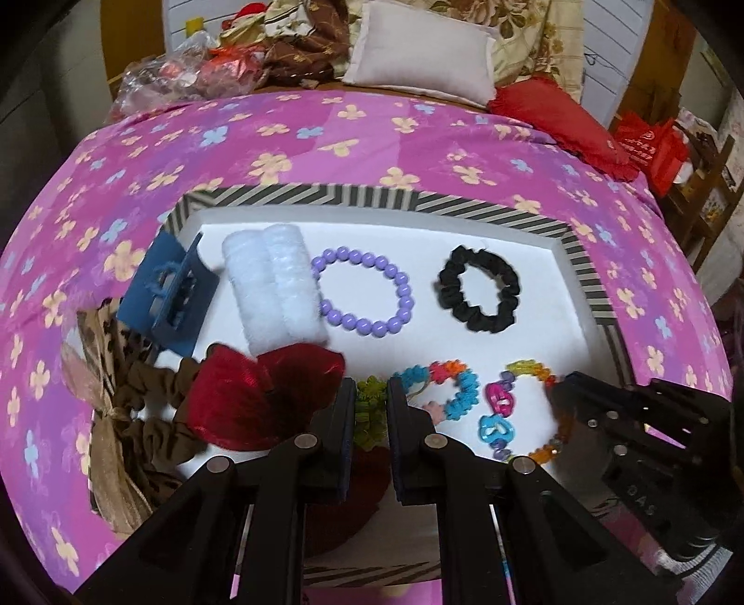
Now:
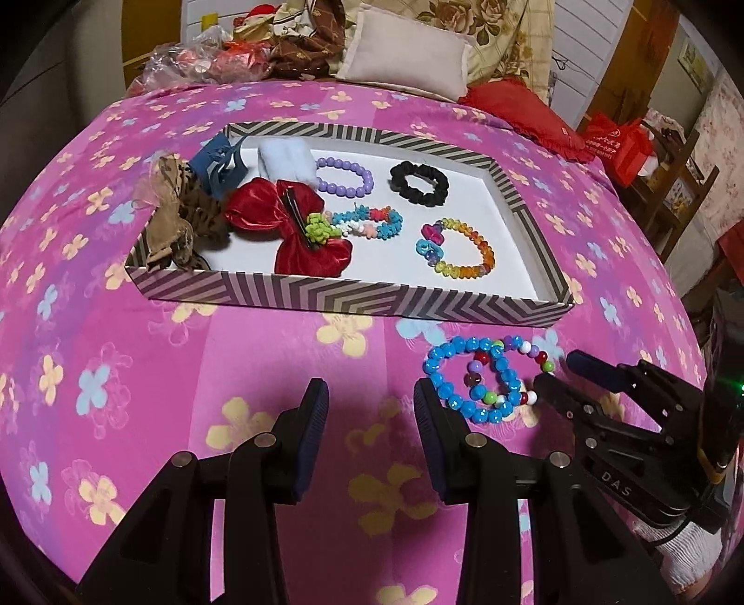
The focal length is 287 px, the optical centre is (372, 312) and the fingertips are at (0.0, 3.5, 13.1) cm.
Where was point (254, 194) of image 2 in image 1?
[222, 395]
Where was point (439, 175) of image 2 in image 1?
[506, 269]
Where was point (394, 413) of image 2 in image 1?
out of view
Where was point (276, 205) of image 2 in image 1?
[259, 413]
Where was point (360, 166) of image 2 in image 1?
[390, 263]
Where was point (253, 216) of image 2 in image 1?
[228, 438]
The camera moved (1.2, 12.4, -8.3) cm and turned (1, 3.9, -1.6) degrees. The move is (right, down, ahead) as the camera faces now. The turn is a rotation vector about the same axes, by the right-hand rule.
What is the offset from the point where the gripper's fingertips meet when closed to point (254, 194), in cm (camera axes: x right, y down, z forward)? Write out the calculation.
Match in image 1: (222, 395)
Lens distortion: too large to triangulate
Estimated depth ~ 18.9 cm
Right of the camera ~ -8.8 cm
Down from the camera ~ -8.9 cm
From the fingertips = (right, down, depth) - fingertips = (-8.8, -8.9, 18.9) - (0.0, 3.5, 13.1) = (-8.8, -12.4, 5.8) cm
Between the fingers? no
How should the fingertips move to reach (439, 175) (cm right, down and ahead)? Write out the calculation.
Match in image 1: (506, 269)
Lens distortion: too large to triangulate
Estimated depth ~ 27.9 cm
Right of the camera ~ 7.3 cm
Down from the camera ~ -14.9 cm
From the fingertips = (right, down, depth) - fingertips = (7.3, -14.9, 27.9) - (0.0, 3.5, 13.1) = (7.3, -18.4, 14.8) cm
Between the fingers? no
